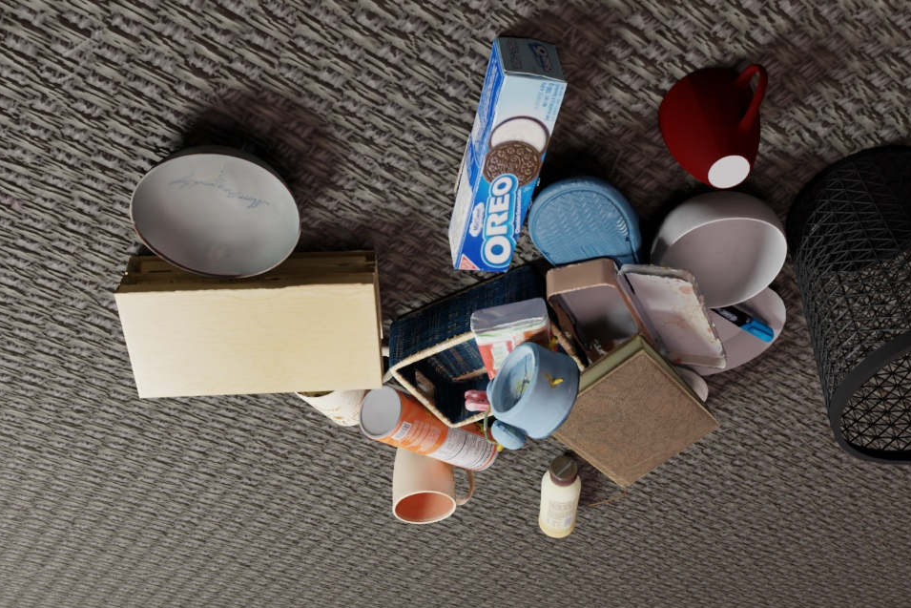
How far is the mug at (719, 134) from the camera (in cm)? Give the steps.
Edges: (714, 67), (714, 188)
Real size parallel to the image plane ≈ 10.4 cm
Size in the image = 188 - 67 = 121 px
Focal length ≈ 880 px
Depth = focal length × real size / size in the image = 880 × 10.4 / 121 = 75.6 cm
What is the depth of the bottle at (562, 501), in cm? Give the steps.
Edges: (564, 454), (555, 538)
Real size parallel to the image plane ≈ 12.3 cm
Size in the image = √((564 - 555)² + (538 - 454)²) = 84 px
Depth = focal length × real size / size in the image = 880 × 12.3 / 84 = 128.9 cm
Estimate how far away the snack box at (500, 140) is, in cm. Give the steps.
Edges: (536, 39), (475, 270)
Real size parallel to the image plane ≈ 21.6 cm
Size in the image = √((536 - 475)² + (270 - 39)²) = 239 px
Depth = focal length × real size / size in the image = 880 × 21.6 / 239 = 79.5 cm
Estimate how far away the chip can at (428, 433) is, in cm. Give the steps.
Edges: (361, 406), (497, 450)
Real size parallel to the image plane ≈ 17.6 cm
Size in the image = √((497 - 361)² + (450 - 406)²) = 143 px
Depth = focal length × real size / size in the image = 880 × 17.6 / 143 = 108.3 cm
